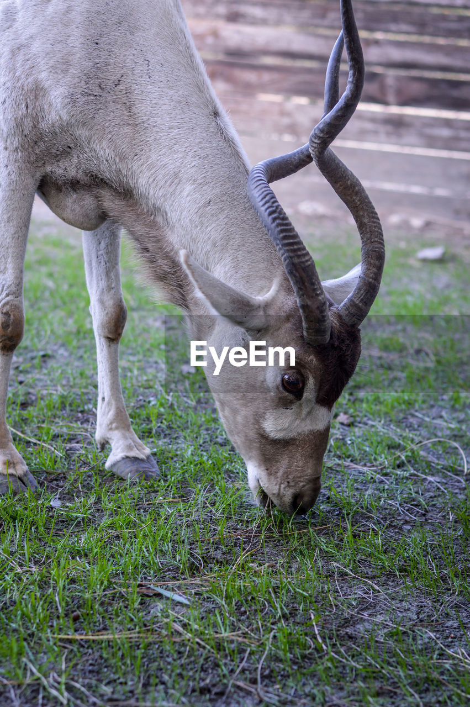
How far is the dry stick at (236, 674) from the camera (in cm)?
212.9
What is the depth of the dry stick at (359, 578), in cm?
273.0
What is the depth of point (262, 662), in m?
2.16
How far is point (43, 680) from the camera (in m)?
2.00
